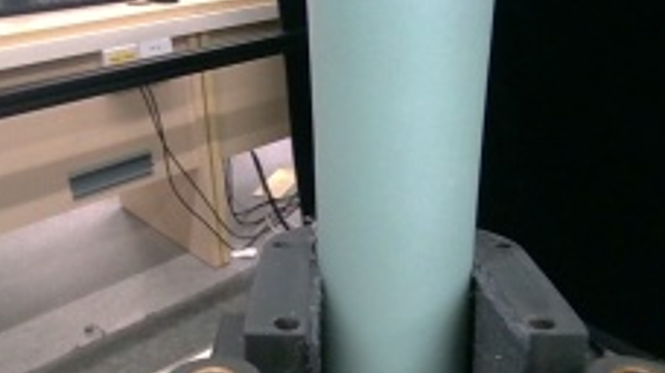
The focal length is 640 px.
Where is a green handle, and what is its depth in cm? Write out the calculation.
Pixel: (401, 187)
Endpoints: (316, 189), (476, 189)
Apparent size = 476 - 316 = 160 px
True size: about 2.3 cm
Depth = focal length * true size / apparent size = 640 * 2.3 / 160 = 9.2 cm
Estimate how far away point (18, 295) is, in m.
1.781
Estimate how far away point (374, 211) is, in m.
0.087
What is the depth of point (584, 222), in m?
0.948
